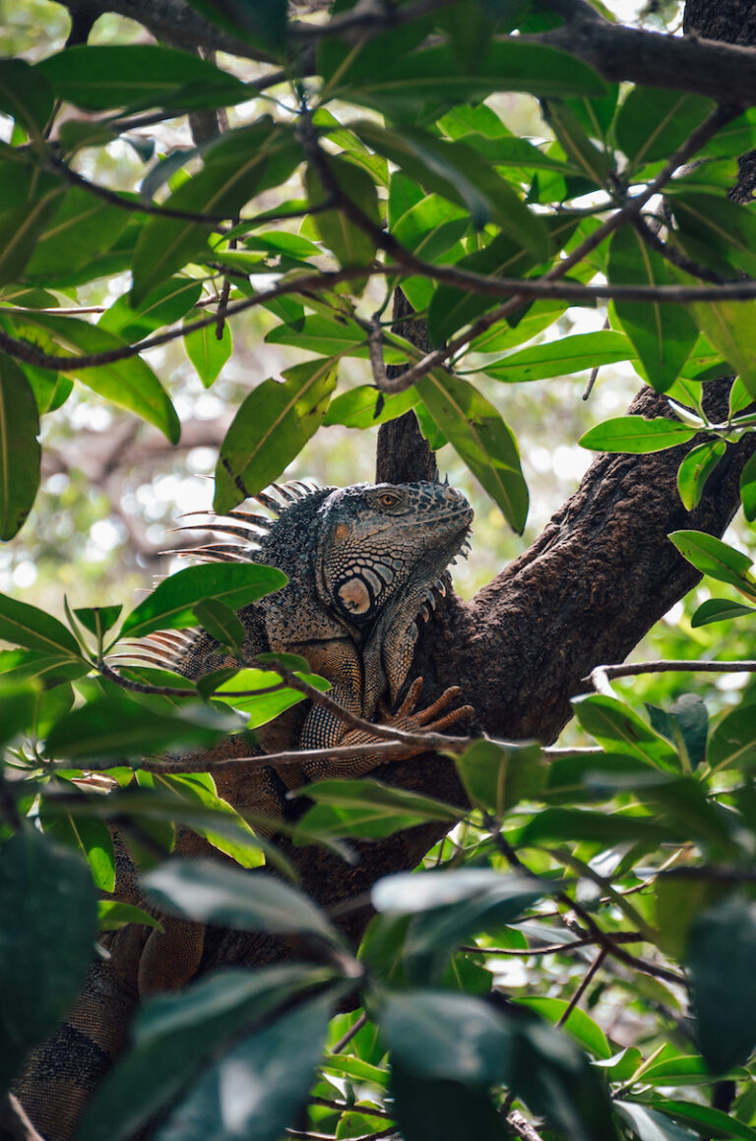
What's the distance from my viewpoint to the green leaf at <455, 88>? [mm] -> approx. 605 millimetres
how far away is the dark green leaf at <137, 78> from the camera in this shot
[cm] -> approx. 63.1 centimetres
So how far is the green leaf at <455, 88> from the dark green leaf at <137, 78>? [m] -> approx. 0.143 metres
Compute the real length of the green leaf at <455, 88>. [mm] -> approx. 110 millimetres
